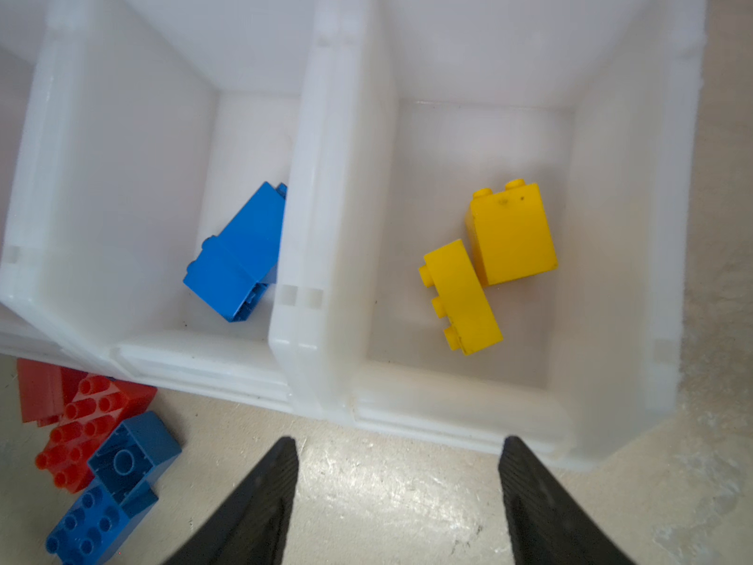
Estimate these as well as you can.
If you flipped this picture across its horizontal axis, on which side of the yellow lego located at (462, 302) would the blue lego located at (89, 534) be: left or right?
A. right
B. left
B
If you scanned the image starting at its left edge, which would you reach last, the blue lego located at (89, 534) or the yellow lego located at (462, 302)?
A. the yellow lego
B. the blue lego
A
